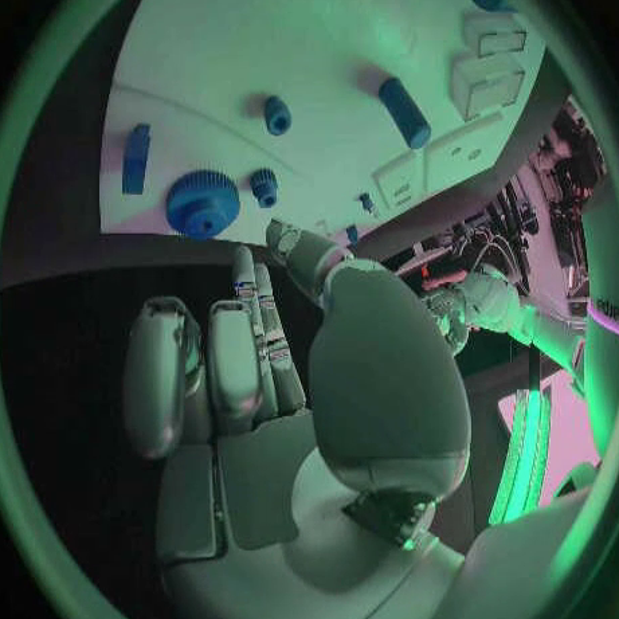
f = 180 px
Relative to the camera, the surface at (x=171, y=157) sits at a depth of 8.0 centimeters.
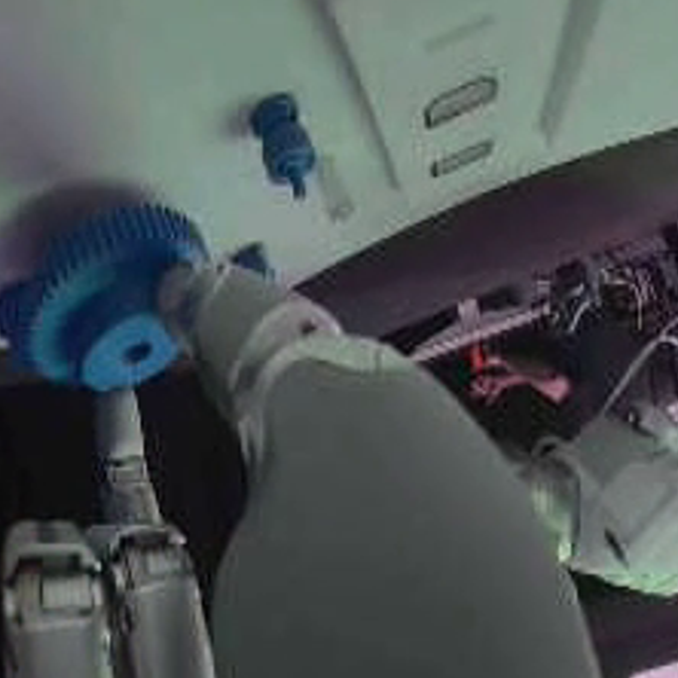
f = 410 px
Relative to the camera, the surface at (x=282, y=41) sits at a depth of 9.0 centimeters.
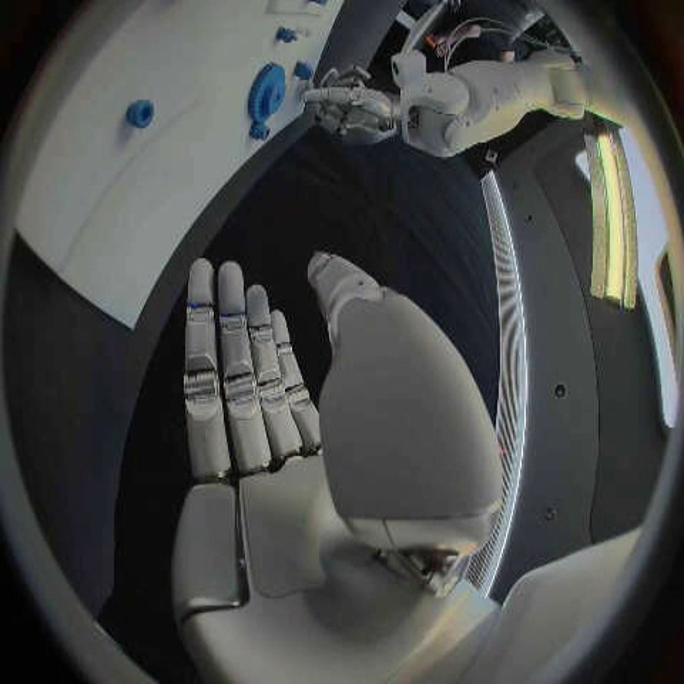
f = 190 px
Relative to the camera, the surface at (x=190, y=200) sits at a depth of 14.7 centimeters.
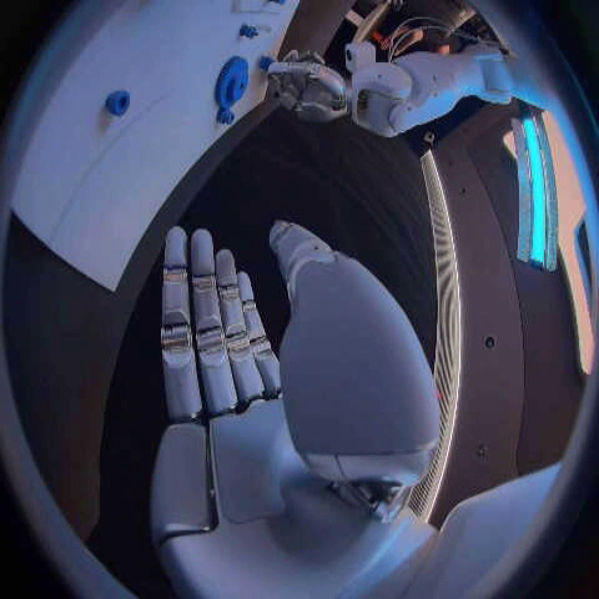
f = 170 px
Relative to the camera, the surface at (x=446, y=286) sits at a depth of 110.5 centimeters.
